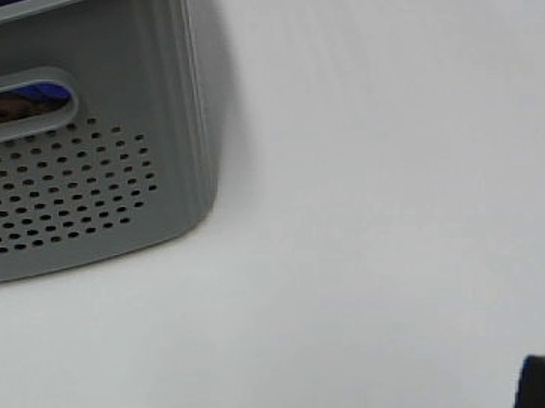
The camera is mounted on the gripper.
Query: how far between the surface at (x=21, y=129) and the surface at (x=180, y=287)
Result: Roughly 5.4 inches.
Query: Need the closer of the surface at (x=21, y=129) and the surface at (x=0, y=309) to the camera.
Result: The surface at (x=21, y=129).
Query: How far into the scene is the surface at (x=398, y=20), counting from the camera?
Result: Roughly 23.0 inches.
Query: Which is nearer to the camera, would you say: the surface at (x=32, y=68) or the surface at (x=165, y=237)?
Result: The surface at (x=32, y=68).
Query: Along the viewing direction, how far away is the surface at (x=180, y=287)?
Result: Roughly 17.0 inches.
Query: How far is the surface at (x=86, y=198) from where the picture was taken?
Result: Roughly 15.6 inches.
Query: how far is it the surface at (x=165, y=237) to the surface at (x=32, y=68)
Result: Roughly 6.0 inches.
